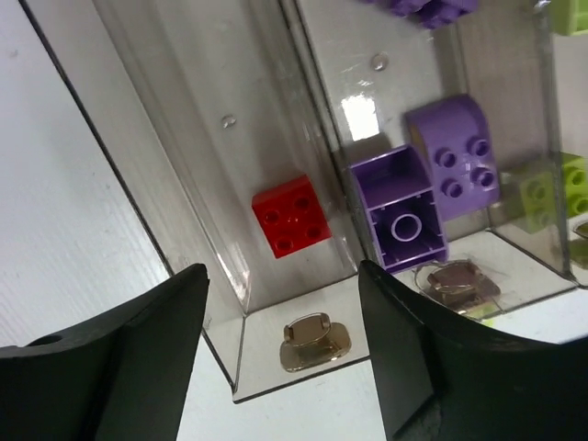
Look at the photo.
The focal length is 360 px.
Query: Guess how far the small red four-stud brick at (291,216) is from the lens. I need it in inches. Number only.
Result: 7.2
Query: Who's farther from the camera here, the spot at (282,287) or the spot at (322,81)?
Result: spot at (282,287)
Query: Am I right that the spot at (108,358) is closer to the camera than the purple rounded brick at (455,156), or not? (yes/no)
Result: Yes
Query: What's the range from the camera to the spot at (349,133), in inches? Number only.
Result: 7.4
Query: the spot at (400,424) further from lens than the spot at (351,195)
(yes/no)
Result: No
